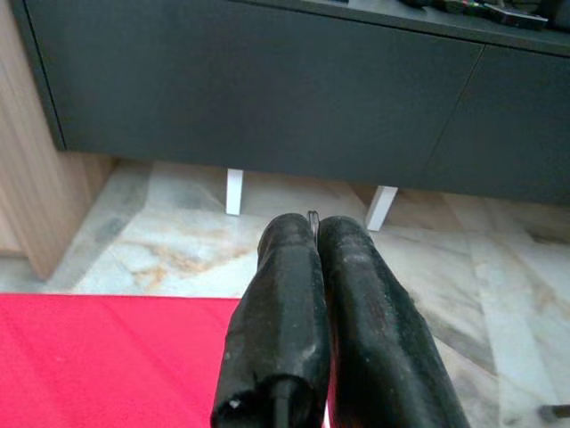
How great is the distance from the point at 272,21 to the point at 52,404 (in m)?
0.583

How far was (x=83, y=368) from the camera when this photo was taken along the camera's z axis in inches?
8.36

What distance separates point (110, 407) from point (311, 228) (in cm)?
18.2

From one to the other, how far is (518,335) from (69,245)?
3.505 ft

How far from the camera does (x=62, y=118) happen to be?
68.1cm

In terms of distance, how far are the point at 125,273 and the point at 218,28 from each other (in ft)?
1.789

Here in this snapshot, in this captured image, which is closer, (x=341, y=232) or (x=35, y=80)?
(x=341, y=232)

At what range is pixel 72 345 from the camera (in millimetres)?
221

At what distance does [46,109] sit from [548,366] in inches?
45.88

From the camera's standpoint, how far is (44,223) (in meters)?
0.714

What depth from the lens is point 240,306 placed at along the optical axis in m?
0.063

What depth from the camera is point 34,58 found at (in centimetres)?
60.5

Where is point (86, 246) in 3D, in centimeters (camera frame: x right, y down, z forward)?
(-46.2, 8.2, 83.6)

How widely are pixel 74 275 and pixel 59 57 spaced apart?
0.440m

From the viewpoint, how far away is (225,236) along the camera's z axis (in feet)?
3.046

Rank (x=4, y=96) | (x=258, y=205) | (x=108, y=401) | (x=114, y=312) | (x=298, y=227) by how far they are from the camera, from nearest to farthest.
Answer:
1. (x=298, y=227)
2. (x=108, y=401)
3. (x=114, y=312)
4. (x=4, y=96)
5. (x=258, y=205)

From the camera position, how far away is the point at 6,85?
0.572 m

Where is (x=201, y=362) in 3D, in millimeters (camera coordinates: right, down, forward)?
(-52, 94, 223)

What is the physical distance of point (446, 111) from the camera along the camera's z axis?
71.3 centimetres

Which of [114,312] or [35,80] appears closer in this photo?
[114,312]

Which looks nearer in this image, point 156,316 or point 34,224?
point 156,316

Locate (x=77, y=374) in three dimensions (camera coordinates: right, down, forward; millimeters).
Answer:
(-121, 95, 210)

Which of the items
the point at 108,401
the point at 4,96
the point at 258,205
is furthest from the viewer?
the point at 258,205
